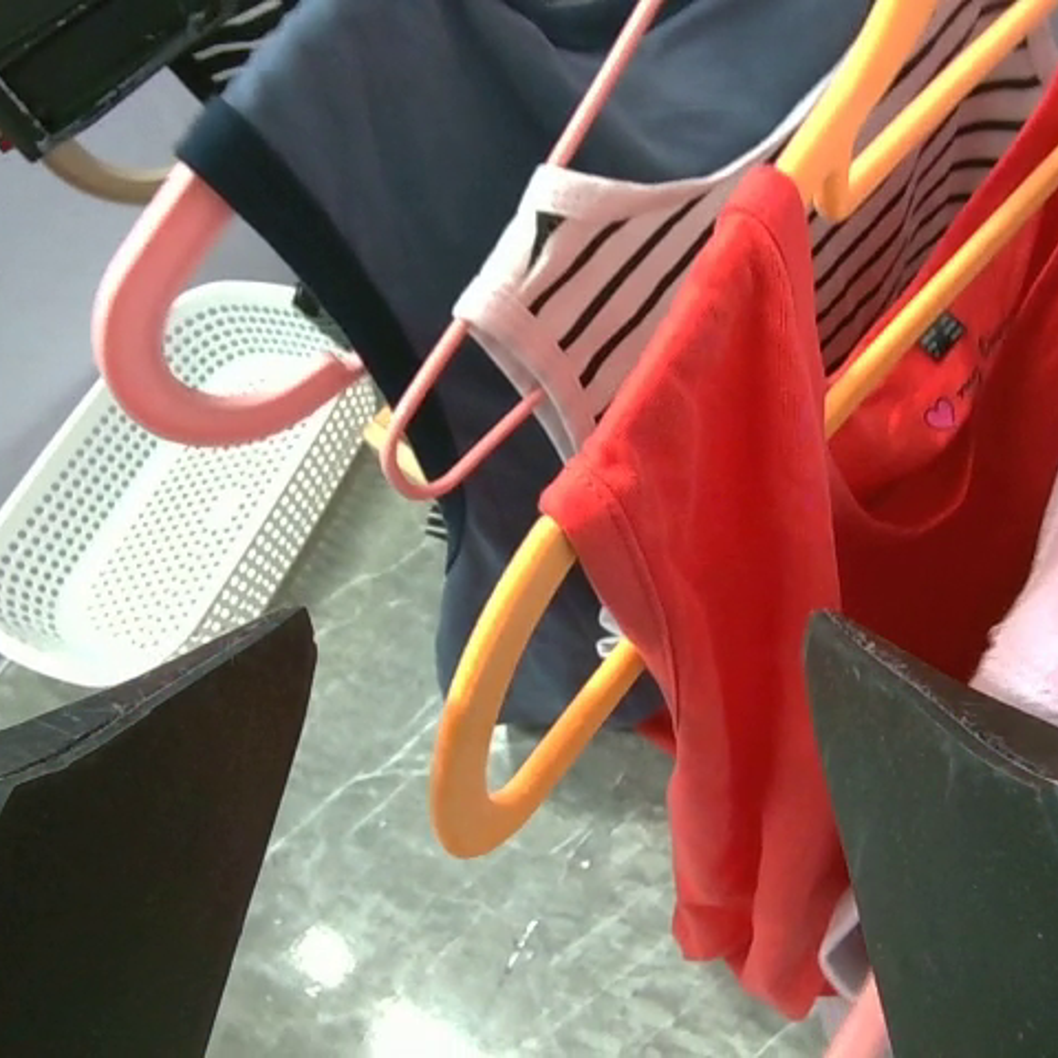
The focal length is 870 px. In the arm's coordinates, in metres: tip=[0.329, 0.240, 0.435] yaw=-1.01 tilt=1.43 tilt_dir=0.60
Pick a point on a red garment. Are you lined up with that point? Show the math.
Red garment: at (715, 523)
Where the gripper would land if it went straight down: (552, 631)
Offset right in the image ~ 0.028 m
Offset up in the image ~ 0.025 m
Image right, in the arm's axes = (cos(yaw), sin(yaw)) = (cos(-1.01), sin(-1.01)) = (0.532, -0.847)
Image up, in the arm's axes = (-sin(yaw), cos(yaw)) = (0.847, 0.532)
Move = offset right * image right + offset up * image up = 0.028 * (0.532, -0.847) + 0.025 * (0.847, 0.532) = (0.036, -0.010) m
Target = tip + move = (0.329, 0.240) + (0.036, -0.010) = (0.365, 0.230) m
Length of the move = sqrt(0.036**2 + (-0.010)**2) = 0.037 m
Lined up (within 0.02 m)? 0.037 >= 0.02, so no
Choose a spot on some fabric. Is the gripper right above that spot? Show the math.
Fabric: at (378, 142)
Where the gripper would land if it went straight down: (552, 631)
Offset right in the image ~ -0.045 m
Offset up in the image ~ 0.128 m
Image right, in the arm's axes = (cos(yaw), sin(yaw)) = (cos(-1.01), sin(-1.01)) = (0.532, -0.847)
Image up, in the arm's axes = (-sin(yaw), cos(yaw)) = (0.847, 0.532)
Move = offset right * image right + offset up * image up = -0.045 * (0.532, -0.847) + 0.128 * (0.847, 0.532) = (0.084, 0.106) m
Target = tip + move = (0.329, 0.240) + (0.084, 0.106) = (0.413, 0.346) m
Length of the move = sqrt(0.084**2 + 0.106**2) = 0.135 m
Lined up (within 0.02 m)? 0.135 >= 0.02, so no
